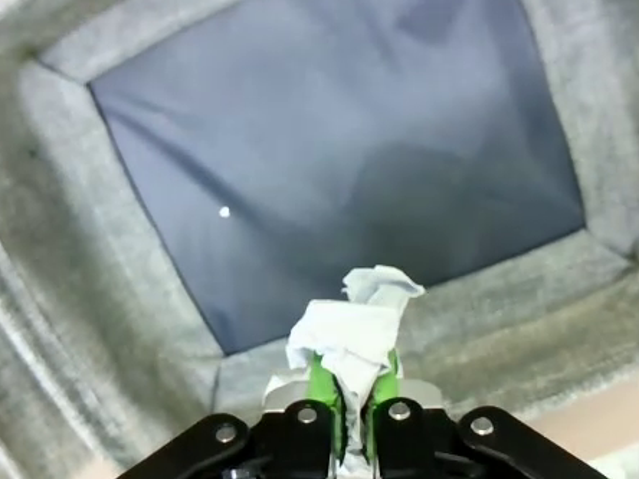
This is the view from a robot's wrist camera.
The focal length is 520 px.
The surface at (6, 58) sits 19.4 centimeters from the camera.
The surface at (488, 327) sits 25.6 centimeters from the camera.
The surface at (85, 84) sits 23.2 centimeters from the camera.
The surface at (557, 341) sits 22.3 centimeters from the camera.
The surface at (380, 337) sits 14.7 centimeters from the camera.
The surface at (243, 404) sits 27.5 centimeters from the camera.
